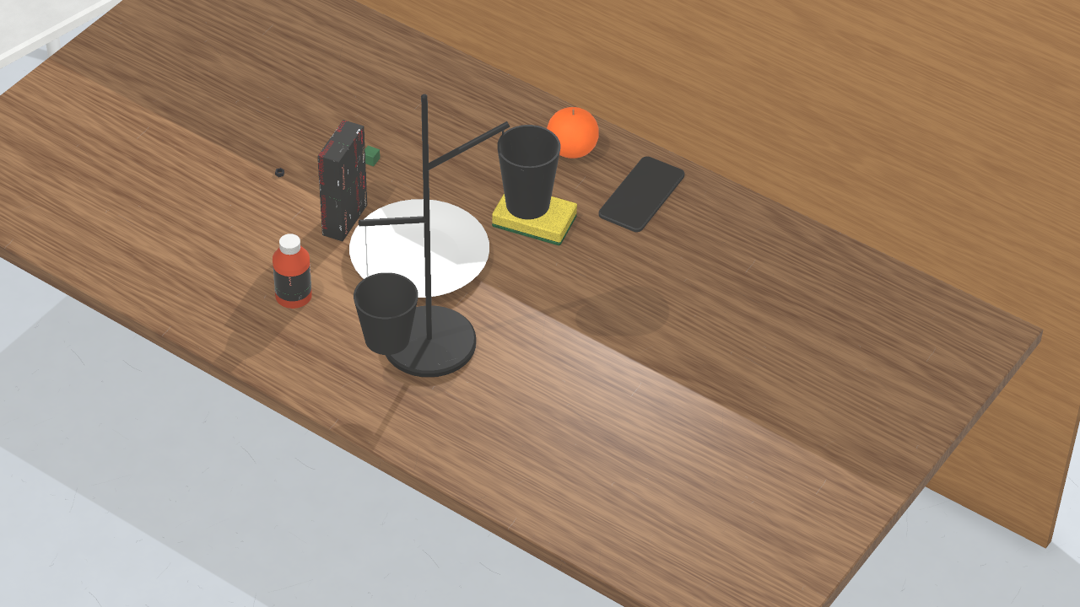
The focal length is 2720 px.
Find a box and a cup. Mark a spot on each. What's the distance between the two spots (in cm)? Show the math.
Box: at (342, 179), depth ~ 400.6 cm
Cup: at (386, 311), depth ~ 383.7 cm
Gap across the image ~ 20.7 cm
Depth gap = 400.6 - 383.7 = 16.9 cm
Straight-line distance = sqrt(gap across the image**2 + depth gap**2) = sqrt(20.7**2 + 16.9**2) = 26.7 cm
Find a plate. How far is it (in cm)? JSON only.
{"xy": [405, 246], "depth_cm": 407.4}
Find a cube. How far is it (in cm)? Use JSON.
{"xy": [371, 155], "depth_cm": 418.7}
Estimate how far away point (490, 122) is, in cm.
427.5
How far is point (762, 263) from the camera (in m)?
4.066
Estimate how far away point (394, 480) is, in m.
4.704
